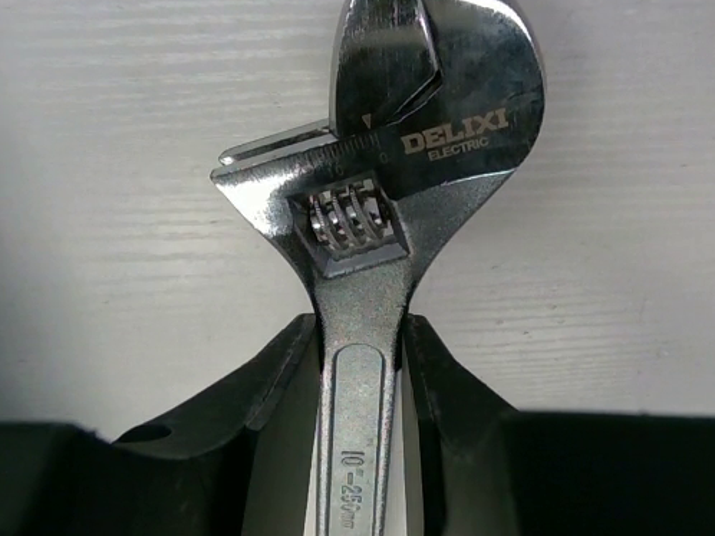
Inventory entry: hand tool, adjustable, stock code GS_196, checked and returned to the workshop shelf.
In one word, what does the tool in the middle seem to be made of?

Metal

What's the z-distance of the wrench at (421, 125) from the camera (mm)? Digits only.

103

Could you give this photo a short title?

Adjustable wrench between gripper fingers

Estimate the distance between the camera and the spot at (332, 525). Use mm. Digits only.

175

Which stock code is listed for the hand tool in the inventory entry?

The stock code listed is GS_196.

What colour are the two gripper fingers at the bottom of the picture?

The gripper fingers are black.

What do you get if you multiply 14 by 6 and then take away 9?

You get 75, because 14 times 6 is 84 and 84 minus 9 is 75.

